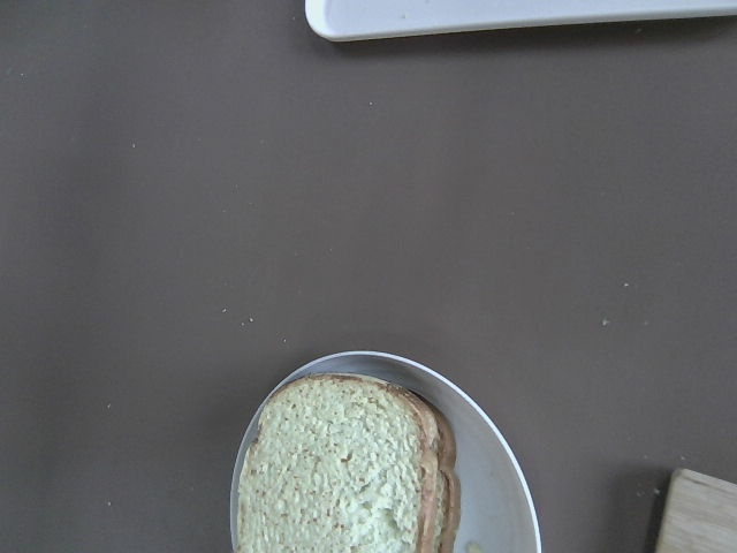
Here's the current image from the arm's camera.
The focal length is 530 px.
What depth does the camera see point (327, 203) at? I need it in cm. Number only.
37.6
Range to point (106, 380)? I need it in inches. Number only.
18.5
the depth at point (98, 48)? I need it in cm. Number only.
53.7
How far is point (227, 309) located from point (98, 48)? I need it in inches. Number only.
13.0
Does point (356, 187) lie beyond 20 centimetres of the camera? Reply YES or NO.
YES
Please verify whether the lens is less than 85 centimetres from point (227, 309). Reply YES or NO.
YES
